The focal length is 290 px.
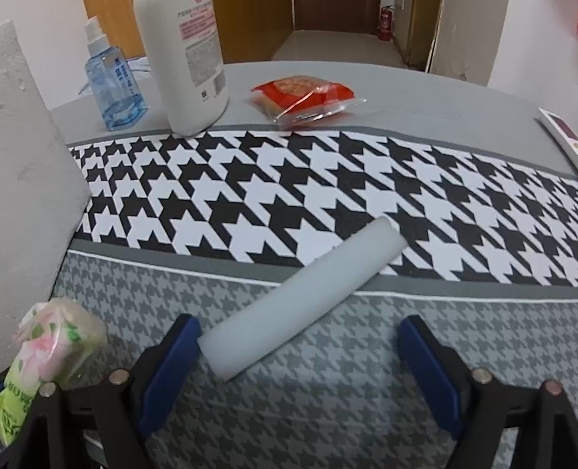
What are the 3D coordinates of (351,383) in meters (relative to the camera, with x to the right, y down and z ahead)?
(0.026, 0.062, 0.105)

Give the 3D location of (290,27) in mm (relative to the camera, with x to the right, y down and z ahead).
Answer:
(-5, -2456, 2720)

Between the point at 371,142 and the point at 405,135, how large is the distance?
0.03 metres

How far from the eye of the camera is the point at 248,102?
244 mm

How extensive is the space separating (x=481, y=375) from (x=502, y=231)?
4.64 inches

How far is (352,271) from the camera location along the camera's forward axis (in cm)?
12.6

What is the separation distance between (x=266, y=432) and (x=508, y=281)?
14.6cm

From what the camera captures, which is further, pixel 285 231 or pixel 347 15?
pixel 347 15

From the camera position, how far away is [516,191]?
16.1 cm

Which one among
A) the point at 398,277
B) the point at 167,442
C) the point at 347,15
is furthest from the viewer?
the point at 347,15

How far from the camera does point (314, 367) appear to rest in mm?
110

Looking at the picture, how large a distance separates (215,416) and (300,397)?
38 mm

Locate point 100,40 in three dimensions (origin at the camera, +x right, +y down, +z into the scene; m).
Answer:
(-0.180, -0.184, 0.176)

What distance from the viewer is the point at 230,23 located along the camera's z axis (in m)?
1.31

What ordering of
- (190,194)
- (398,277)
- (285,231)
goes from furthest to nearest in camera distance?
(190,194)
(285,231)
(398,277)

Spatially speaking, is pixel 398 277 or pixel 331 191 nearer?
pixel 398 277

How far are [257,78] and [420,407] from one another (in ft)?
1.04

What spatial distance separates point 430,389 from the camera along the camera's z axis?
0.245ft

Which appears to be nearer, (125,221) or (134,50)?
(125,221)

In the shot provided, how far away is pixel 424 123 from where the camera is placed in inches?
8.31

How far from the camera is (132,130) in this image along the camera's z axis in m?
0.24

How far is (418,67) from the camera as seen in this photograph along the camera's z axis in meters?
2.04

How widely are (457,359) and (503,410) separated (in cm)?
2.8
